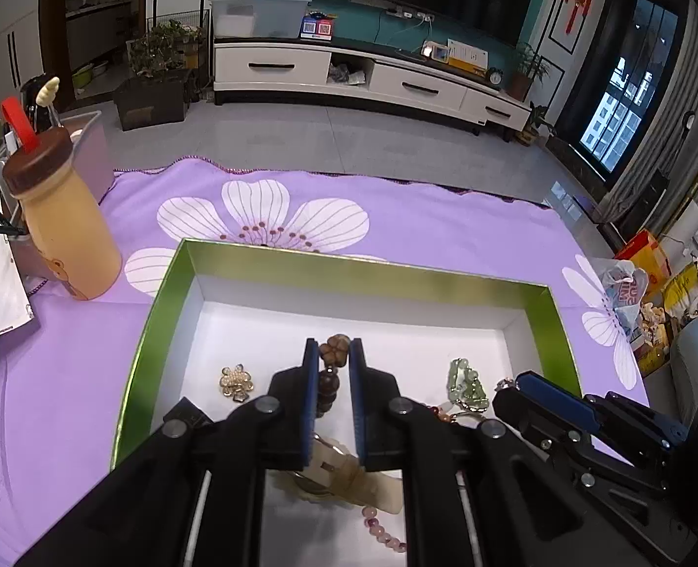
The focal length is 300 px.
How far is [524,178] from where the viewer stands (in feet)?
5.225

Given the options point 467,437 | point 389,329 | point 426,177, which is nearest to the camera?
point 467,437

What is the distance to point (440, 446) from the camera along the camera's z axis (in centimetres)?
6.5

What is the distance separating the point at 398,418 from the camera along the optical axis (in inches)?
3.01

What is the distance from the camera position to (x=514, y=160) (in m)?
1.720

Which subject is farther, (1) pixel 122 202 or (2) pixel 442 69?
(2) pixel 442 69

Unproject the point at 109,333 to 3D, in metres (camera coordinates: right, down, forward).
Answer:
(-0.190, 0.043, 0.183)

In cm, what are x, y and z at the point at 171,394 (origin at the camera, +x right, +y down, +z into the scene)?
(-11.2, 7.3, 15.9)

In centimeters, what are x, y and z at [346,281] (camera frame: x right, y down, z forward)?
(-0.1, -0.2, 19.7)

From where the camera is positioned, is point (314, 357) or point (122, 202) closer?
point (314, 357)

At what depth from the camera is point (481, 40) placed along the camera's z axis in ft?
4.522

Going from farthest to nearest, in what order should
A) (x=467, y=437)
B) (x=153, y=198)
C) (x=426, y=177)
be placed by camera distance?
(x=426, y=177)
(x=153, y=198)
(x=467, y=437)

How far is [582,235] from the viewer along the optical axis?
1.405 metres

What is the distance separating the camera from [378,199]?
0.346m

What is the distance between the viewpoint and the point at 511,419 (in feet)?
0.411

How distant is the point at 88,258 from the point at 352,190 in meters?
0.289

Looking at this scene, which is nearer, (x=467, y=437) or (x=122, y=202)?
(x=467, y=437)

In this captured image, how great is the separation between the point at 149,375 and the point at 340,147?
4.323ft

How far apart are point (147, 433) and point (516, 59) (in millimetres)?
2550

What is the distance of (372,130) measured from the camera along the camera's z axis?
144.0cm

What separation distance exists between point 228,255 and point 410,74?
169.0 cm

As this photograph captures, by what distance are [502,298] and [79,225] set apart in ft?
1.092

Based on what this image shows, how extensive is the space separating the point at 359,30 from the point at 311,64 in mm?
485
